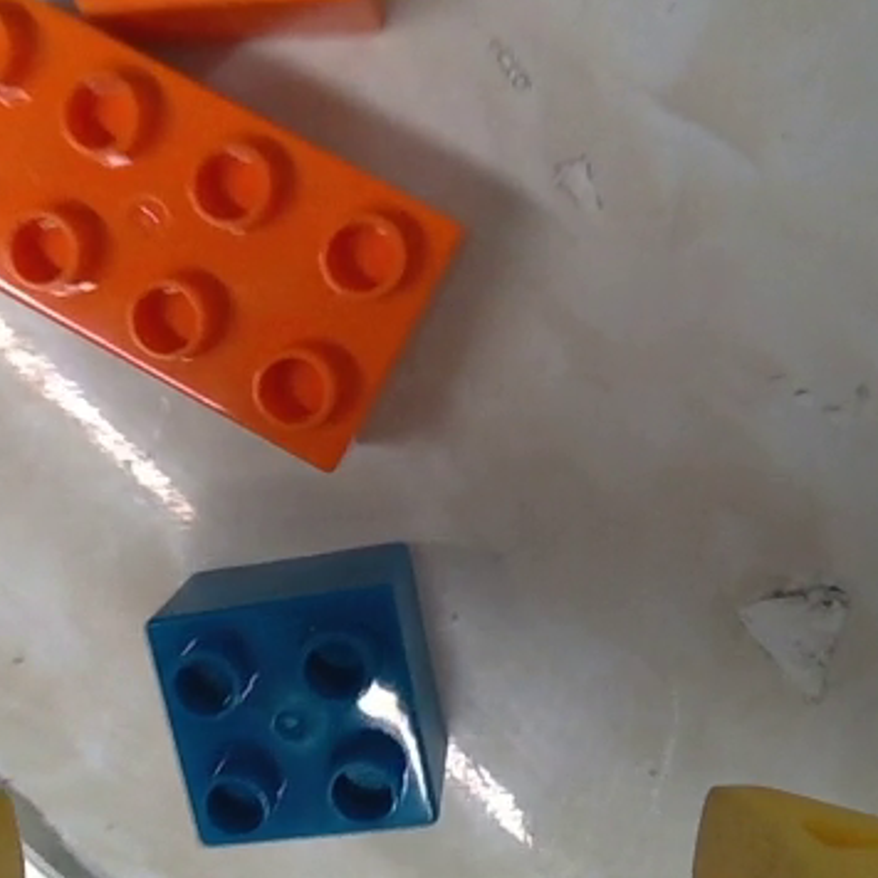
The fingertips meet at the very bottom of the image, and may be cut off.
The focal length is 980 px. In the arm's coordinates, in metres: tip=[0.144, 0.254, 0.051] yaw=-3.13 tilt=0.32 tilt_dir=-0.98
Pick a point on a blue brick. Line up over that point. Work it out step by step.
Blue brick: pixel (293, 661)
Spot straight below the gripper: (393, 723)
Offset right in the picture ≈ -0.012 m
Offset up in the picture ≈ 0.007 m
Picture right, in the arm's axes = (cos(yaw), sin(yaw)) = (cos(-3.13), sin(-3.13)) = (-1.000, -0.012)
Picture up, in the arm's axes = (-sin(yaw), cos(yaw)) = (0.012, -1.000)
Move = offset right × picture right + offset up × picture up = -0.012 × (-1.000, -0.012) + 0.007 × (0.012, -1.000) = (0.012, -0.007) m
New position = tip + move = (0.144, 0.254) + (0.012, -0.007) = (0.156, 0.247) m
Distance to move = √(0.012² + (-0.007)²) = 0.014 m
Lined up already (within 0.02 m)? 0.014 < 0.02, so yes
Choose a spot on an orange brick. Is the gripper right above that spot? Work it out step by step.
Orange brick: pixel (260, 273)
Spot straight below the gripper: (393, 723)
Offset right in the picture ≈ -0.014 m
Offset up in the picture ≈ 0.053 m
Picture right, in the arm's axes = (cos(yaw), sin(yaw)) = (cos(-3.13), sin(-3.13)) = (-1.000, -0.012)
Picture up, in the arm's axes = (-sin(yaw), cos(yaw)) = (0.012, -1.000)
Move = offset right × picture right + offset up × picture up = -0.014 × (-1.000, -0.012) + 0.053 × (0.012, -1.000) = (0.015, -0.053) m
New position = tip + move = (0.144, 0.254) + (0.015, -0.053) = (0.159, 0.201) m
Distance to move = √(0.015² + (-0.053)²) = 0.055 m
Lined up (within 0.02 m)? 0.055 ≥ 0.02, so no
